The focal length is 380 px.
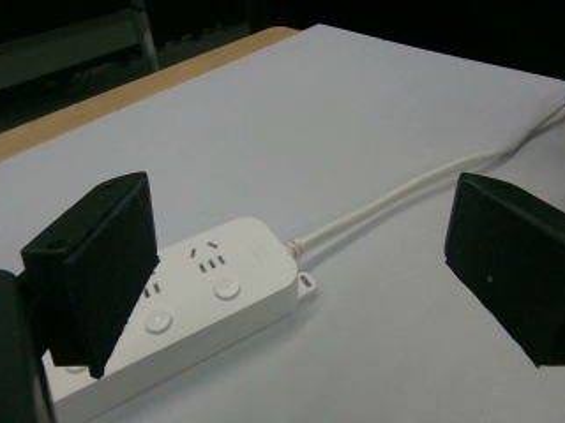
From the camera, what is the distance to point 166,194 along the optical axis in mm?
342

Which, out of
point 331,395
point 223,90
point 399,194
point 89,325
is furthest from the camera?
point 223,90

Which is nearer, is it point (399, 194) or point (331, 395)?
point (331, 395)

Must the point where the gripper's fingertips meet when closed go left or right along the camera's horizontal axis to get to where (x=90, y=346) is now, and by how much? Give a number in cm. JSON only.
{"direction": "left", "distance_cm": 4.4}

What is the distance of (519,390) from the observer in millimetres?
213

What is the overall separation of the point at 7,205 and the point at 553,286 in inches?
15.58

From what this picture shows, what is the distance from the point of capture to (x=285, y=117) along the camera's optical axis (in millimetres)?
443

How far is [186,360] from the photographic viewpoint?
0.219 metres

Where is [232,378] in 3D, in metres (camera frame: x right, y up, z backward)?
(-0.029, -0.096, -0.220)

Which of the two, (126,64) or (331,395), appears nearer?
(331,395)

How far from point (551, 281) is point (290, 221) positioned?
249mm

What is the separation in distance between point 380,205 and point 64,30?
1758 millimetres

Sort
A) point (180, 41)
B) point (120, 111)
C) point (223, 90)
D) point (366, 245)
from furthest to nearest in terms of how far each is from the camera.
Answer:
point (180, 41) → point (223, 90) → point (120, 111) → point (366, 245)

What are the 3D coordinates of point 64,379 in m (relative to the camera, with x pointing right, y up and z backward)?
(-0.109, -0.084, -0.188)

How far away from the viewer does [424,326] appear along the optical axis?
242 mm

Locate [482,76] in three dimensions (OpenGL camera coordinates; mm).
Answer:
(267, 181, -516)

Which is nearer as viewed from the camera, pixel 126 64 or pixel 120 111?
pixel 120 111

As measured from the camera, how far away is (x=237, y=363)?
226 millimetres

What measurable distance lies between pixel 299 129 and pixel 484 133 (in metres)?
0.197

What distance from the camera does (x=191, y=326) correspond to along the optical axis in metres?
0.211

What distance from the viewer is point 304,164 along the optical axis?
1.226 feet

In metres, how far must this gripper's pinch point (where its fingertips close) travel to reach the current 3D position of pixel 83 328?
0.064

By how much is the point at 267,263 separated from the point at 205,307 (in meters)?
0.047

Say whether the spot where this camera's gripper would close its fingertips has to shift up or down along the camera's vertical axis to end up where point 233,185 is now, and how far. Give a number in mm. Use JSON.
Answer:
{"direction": "up", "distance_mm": 25}

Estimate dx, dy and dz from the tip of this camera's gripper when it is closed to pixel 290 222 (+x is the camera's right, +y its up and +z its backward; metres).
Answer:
(-0.001, -0.007, -0.201)

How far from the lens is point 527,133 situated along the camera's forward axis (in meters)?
0.398

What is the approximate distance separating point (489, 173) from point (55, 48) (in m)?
1.764
